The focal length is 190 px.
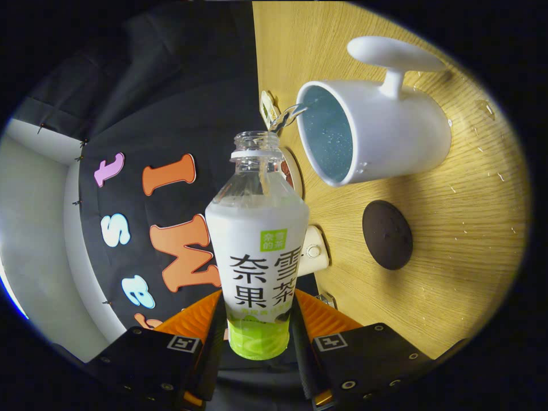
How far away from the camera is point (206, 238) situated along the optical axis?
642 mm

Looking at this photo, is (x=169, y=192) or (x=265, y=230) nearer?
(x=265, y=230)

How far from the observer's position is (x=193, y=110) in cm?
71.7

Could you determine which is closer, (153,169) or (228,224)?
(228,224)

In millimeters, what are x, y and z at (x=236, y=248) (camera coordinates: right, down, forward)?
(-18, 23, 85)

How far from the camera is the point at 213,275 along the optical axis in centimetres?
62.5

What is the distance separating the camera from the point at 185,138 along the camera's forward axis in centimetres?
70.2

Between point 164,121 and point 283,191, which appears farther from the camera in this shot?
point 164,121

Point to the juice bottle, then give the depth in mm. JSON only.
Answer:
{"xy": [257, 251], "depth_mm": 85}

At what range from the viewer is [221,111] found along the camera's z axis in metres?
0.722

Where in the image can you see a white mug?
(391, 140)

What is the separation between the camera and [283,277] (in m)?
0.096

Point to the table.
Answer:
[459, 228]

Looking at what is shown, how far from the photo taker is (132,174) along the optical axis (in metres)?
0.677

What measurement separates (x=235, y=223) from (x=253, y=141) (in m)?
0.049

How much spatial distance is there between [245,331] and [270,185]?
11.4 cm

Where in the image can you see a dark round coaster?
(387, 234)

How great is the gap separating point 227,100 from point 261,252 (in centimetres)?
89.7

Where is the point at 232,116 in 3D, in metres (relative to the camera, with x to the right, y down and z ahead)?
(-0.175, -0.453, 0.720)

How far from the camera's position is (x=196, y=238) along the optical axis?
64.1 centimetres

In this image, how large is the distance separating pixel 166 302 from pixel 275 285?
81.7cm
